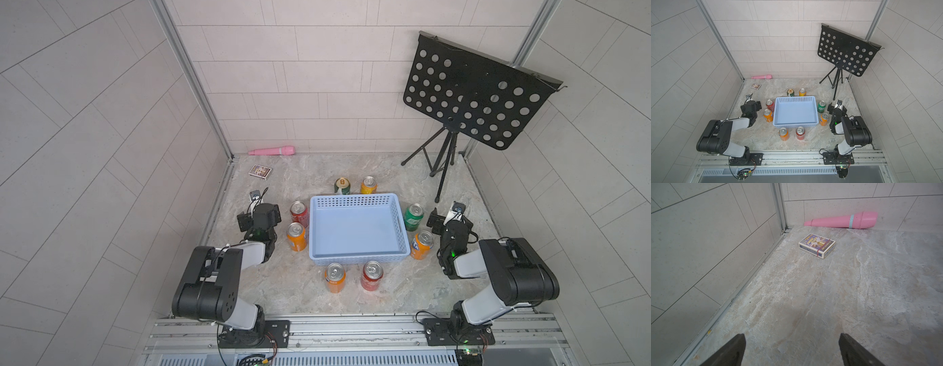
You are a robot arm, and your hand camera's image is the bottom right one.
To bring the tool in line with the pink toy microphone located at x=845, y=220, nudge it right.
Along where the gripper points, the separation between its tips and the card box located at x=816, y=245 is 8.8 inches.
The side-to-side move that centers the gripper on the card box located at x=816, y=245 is 2.6 inches right.
